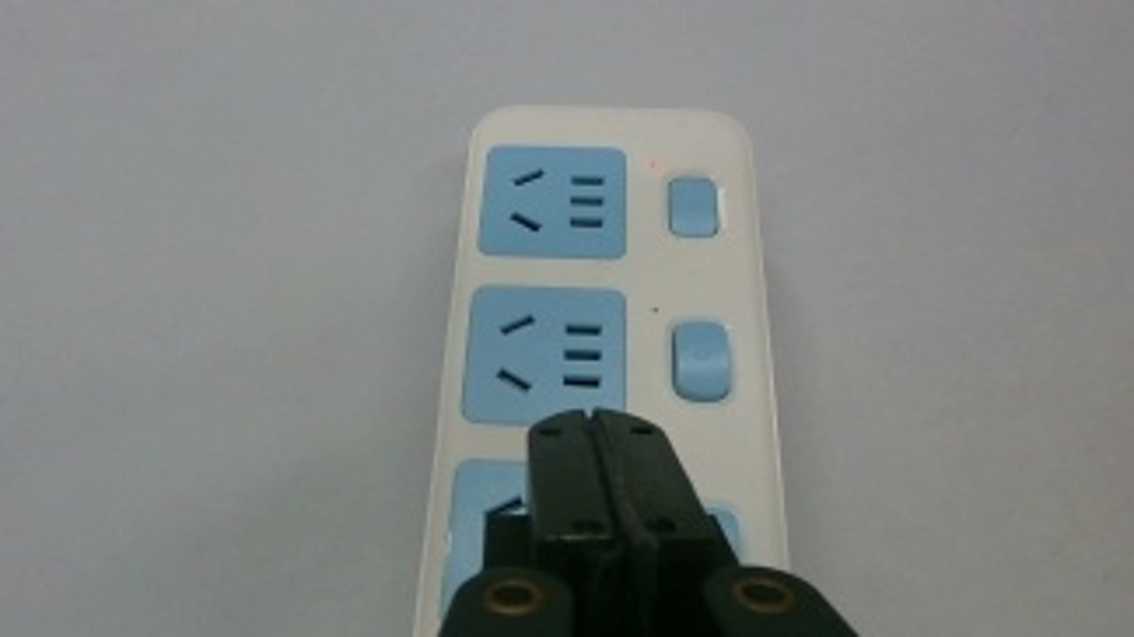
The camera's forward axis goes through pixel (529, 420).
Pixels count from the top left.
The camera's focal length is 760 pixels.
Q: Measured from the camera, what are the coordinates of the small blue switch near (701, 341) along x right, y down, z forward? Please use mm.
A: [38, -17, 166]
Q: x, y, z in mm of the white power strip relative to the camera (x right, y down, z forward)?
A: [17, -27, 170]
